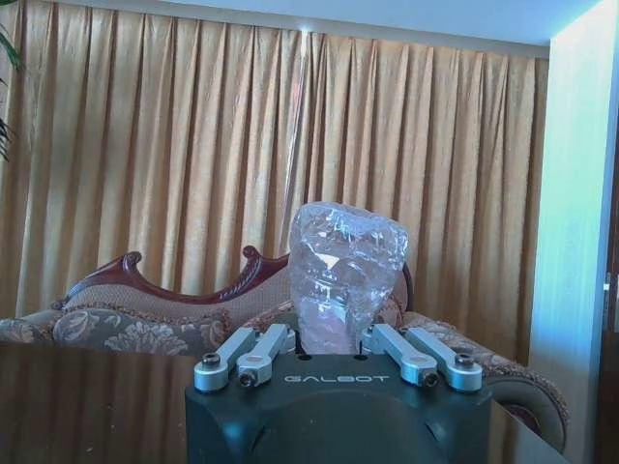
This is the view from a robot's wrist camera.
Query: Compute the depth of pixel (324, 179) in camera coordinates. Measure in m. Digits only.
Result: 2.42
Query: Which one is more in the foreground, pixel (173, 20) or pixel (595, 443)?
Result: pixel (595, 443)
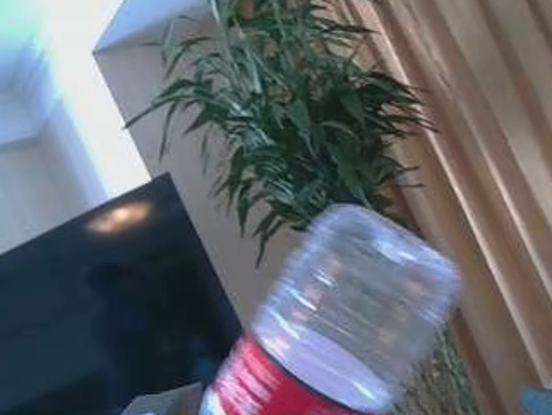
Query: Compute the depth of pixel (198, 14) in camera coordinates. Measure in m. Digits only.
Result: 3.01
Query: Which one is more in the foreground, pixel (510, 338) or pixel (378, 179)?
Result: pixel (378, 179)
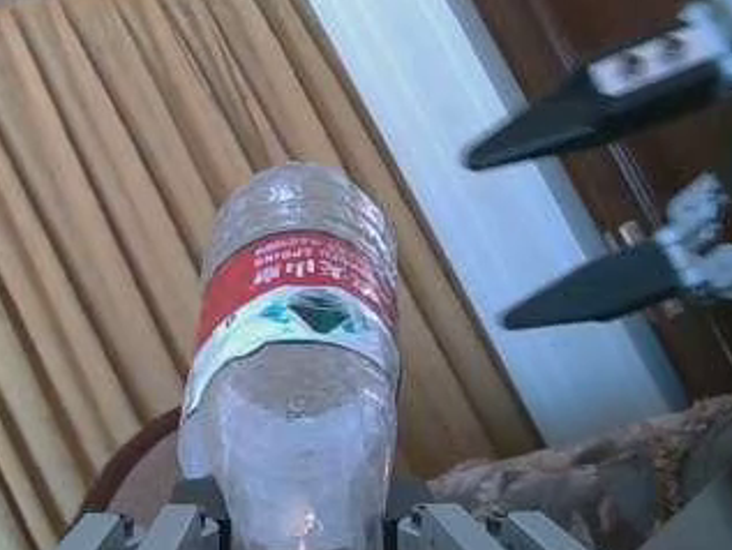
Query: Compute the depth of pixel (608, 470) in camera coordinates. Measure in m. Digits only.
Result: 1.22
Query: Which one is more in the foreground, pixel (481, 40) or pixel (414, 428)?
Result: pixel (481, 40)
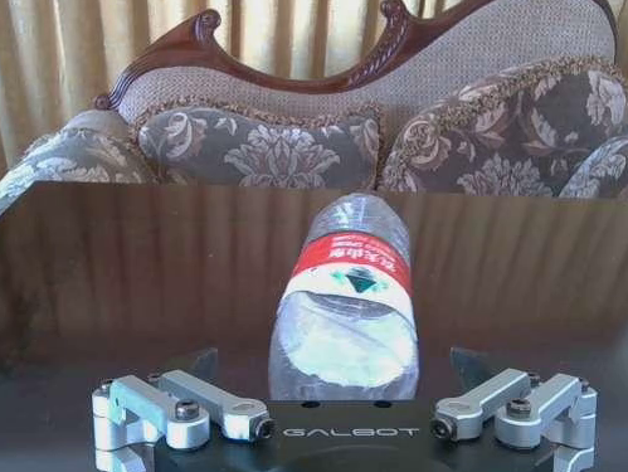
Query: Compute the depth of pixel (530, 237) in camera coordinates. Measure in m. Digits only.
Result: 0.43
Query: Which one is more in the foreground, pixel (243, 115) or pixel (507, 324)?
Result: pixel (507, 324)
